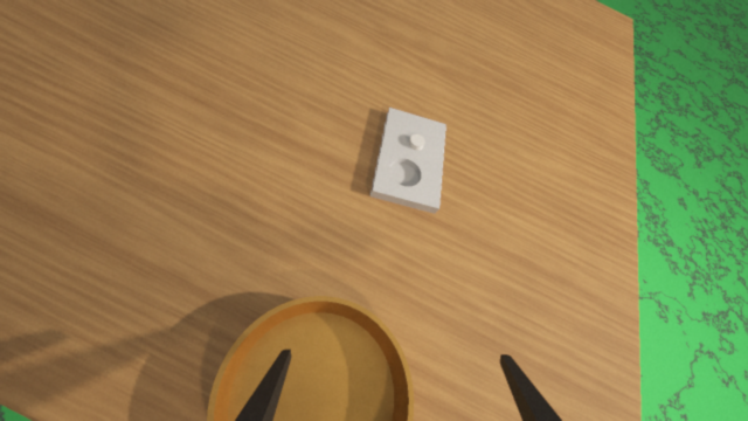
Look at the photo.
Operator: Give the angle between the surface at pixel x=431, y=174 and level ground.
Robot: 0°
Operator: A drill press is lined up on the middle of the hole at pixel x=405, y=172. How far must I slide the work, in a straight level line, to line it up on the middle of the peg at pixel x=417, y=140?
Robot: 0.036m
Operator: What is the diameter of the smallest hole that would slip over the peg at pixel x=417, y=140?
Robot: 0.015m
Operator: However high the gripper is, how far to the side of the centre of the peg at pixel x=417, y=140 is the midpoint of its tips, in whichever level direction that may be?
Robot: 0.198m
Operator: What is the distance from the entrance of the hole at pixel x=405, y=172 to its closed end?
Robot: 0.008m
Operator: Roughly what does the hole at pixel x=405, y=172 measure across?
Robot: 0.031m
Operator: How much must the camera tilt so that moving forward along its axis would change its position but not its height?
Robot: 60°
